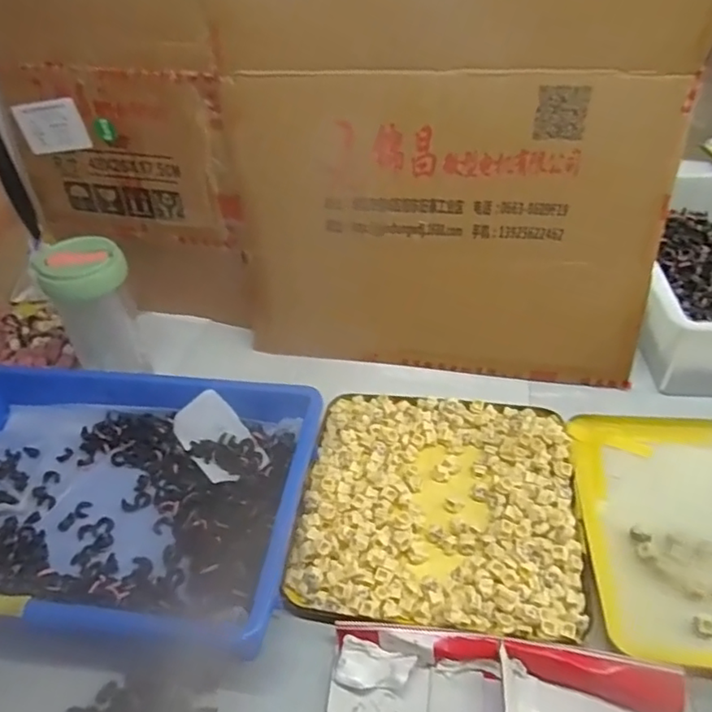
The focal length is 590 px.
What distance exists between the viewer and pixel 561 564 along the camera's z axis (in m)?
0.476

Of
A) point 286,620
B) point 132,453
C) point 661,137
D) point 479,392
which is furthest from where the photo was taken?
point 479,392

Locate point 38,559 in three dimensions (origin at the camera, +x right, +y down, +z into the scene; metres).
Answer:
(-0.268, 0.172, 0.500)

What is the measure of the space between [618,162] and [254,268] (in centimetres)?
37.9

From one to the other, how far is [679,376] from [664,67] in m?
0.293

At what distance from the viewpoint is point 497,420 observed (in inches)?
23.39

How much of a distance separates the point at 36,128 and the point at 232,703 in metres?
0.574

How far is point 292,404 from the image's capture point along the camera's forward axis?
0.594 m

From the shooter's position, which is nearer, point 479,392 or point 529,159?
point 529,159

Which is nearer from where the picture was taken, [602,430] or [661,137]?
[661,137]

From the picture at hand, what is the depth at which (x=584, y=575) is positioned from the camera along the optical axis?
46.9cm

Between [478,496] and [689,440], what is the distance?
21.5 cm

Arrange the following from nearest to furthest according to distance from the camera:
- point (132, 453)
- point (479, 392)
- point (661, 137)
point (661, 137) < point (132, 453) < point (479, 392)

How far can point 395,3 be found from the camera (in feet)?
1.601

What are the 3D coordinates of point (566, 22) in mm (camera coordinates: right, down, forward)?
(172, -273, 485)

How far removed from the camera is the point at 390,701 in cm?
41.5

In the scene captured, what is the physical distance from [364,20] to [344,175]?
0.444 ft

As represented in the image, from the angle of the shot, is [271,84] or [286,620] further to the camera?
[271,84]

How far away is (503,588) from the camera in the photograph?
460mm

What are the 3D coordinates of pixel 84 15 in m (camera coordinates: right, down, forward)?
(-0.247, -0.310, 0.540)

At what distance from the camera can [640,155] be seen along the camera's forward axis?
535mm

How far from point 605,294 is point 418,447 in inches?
9.52

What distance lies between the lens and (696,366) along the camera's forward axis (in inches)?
23.32
